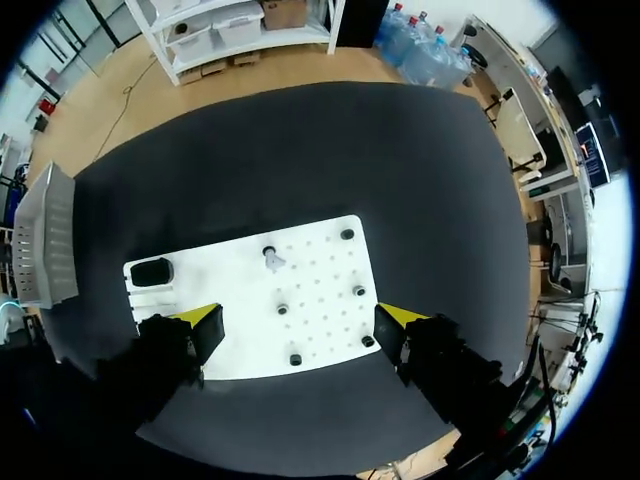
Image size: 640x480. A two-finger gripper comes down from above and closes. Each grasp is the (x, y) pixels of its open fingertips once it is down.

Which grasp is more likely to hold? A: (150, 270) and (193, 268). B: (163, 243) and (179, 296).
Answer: B

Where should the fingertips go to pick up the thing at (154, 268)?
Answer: [[153, 251], [161, 294]]

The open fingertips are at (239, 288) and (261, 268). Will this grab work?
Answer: No

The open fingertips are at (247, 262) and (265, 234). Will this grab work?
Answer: No

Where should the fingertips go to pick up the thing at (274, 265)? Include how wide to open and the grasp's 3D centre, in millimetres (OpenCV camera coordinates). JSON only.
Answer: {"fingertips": [[265, 275], [284, 247]], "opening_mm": 33, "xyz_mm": [-31, 27, 202]}

